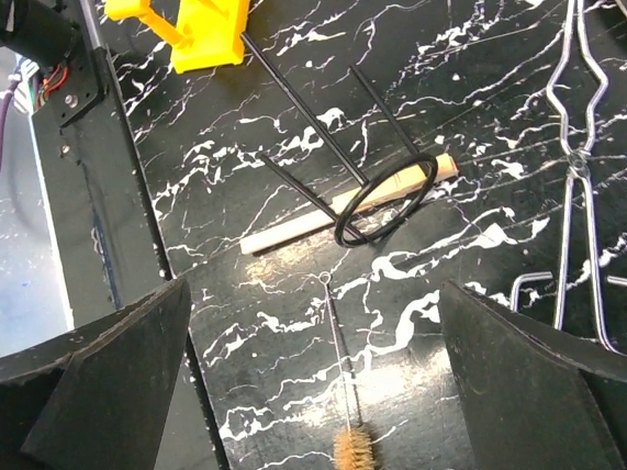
Q1. Suppose a grasp at the current spot misses the slim wooden stick seen at column 407, row 180. Seen from the camera, which side of the slim wooden stick seen at column 407, row 180 did the empty grasp land on, right or left?
A1. left

Q2. Which of the brush seen at column 354, row 460 or the slim wooden stick seen at column 407, row 180 leaves more empty space between itself and the top of the image?
A2. the brush

Q3. Should a hand pushing the slim wooden stick seen at column 407, row 180 toward the gripper rest on its right side, camera's view?
A3. yes

Q4. If this photo were rotated 180 degrees, which would then sit nearer the bottom edge, the slim wooden stick seen at column 407, row 180 or the brush seen at column 354, row 460?
A4. the slim wooden stick

